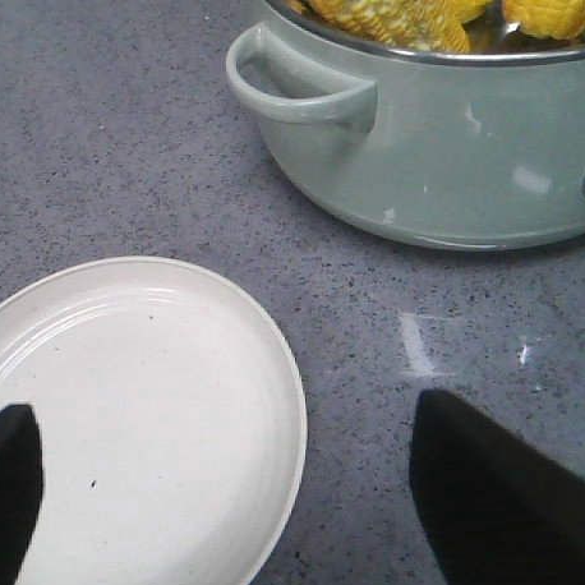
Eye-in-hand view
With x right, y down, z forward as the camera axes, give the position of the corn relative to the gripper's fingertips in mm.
(174, -165, 212)
